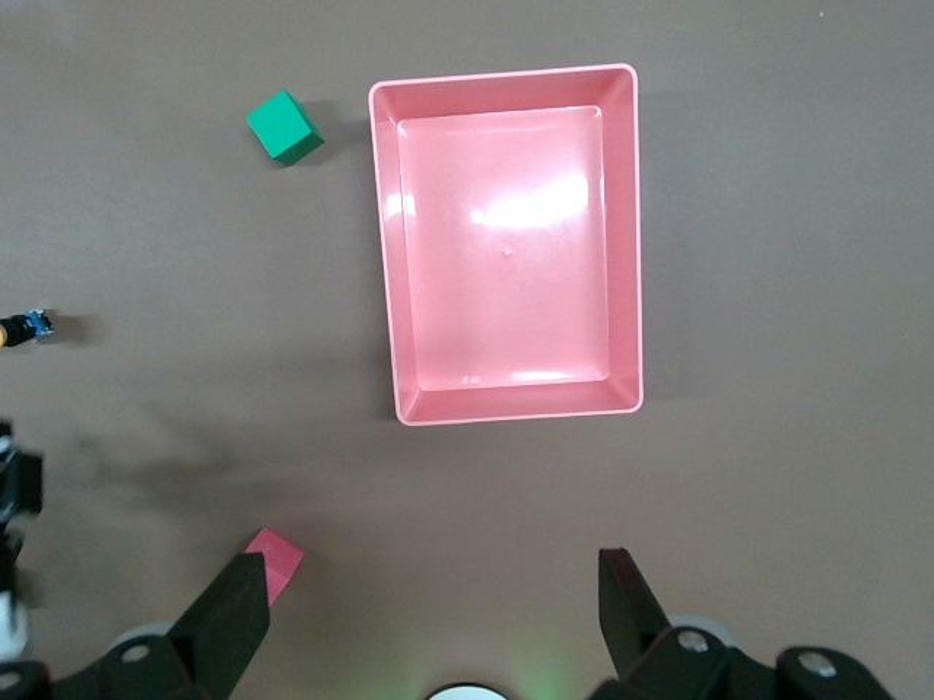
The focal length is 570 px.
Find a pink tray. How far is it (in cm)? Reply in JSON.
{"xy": [507, 171], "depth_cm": 60.4}
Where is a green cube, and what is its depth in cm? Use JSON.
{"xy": [286, 131], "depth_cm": 55.9}
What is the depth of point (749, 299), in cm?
62.2
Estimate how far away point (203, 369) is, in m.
0.65
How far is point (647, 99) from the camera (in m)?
0.59
